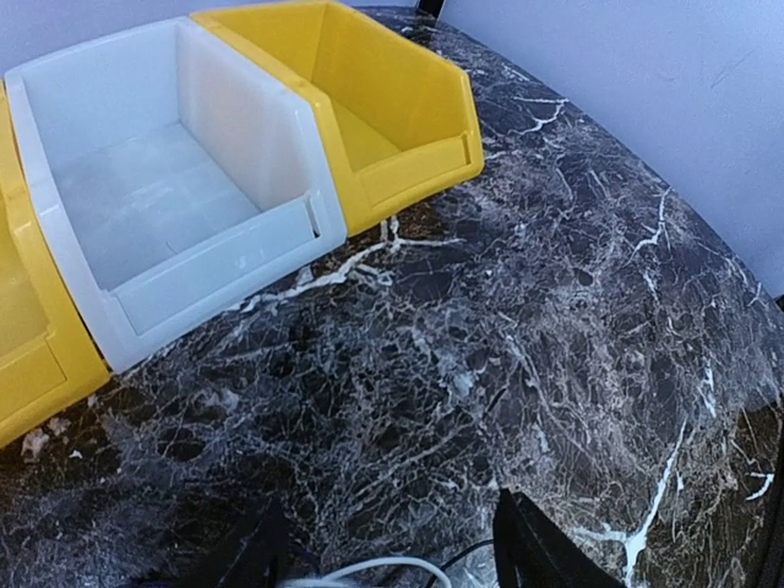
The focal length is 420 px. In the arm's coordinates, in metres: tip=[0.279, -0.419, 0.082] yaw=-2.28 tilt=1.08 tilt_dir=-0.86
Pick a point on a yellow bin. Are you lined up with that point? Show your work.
Yellow bin: pixel (393, 104)
Going straight down, the gripper lands at: (345, 536)
Error right in the picture: about 0.015 m
Error up in the picture: about 0.261 m
Picture right, in the arm's axes = (cos(yaw), sin(yaw)) = (cos(-2.28), sin(-2.28)) = (-0.651, -0.759)
Picture up, in the arm's axes = (-sin(yaw), cos(yaw)) = (0.759, -0.651)
Move = error right * picture right + error up * picture up = 0.015 * (-0.651, -0.759) + 0.261 * (0.759, -0.651) = (0.188, -0.181) m
New position = tip + move = (0.279, -0.419) + (0.188, -0.181) = (0.467, -0.600) m
Length of the move = sqrt(0.188^2 + (-0.181)^2) = 0.261 m
Lined up (within 0.02 m)? 0.261 >= 0.02, so no
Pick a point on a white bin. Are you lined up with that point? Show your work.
White bin: pixel (175, 164)
Going straight down, the gripper lands at: (345, 536)
Error right in the picture: about -0.120 m
Error up in the picture: about 0.195 m
Picture right, in the arm's axes = (cos(yaw), sin(yaw)) = (cos(-2.28), sin(-2.28)) = (-0.651, -0.759)
Picture up, in the arm's axes = (-sin(yaw), cos(yaw)) = (0.759, -0.651)
Move = error right * picture right + error up * picture up = -0.120 * (-0.651, -0.759) + 0.195 * (0.759, -0.651) = (0.226, -0.036) m
New position = tip + move = (0.279, -0.419) + (0.226, -0.036) = (0.505, -0.455) m
Length of the move = sqrt(0.226^2 + (-0.036)^2) = 0.229 m
Lined up (within 0.02 m)? 0.229 >= 0.02, so no
